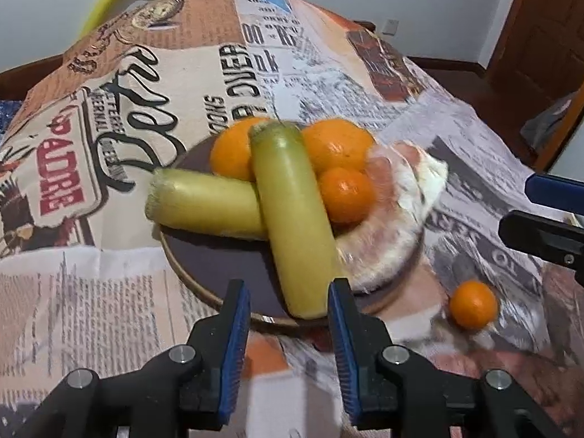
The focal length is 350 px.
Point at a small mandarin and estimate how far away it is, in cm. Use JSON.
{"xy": [347, 194], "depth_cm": 20.2}
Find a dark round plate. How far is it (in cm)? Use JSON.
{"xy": [207, 258], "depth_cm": 21.2}
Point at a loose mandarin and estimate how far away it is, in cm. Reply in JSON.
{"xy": [473, 304], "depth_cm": 19.1}
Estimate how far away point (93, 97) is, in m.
0.32
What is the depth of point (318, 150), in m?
0.24
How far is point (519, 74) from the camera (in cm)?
171.3
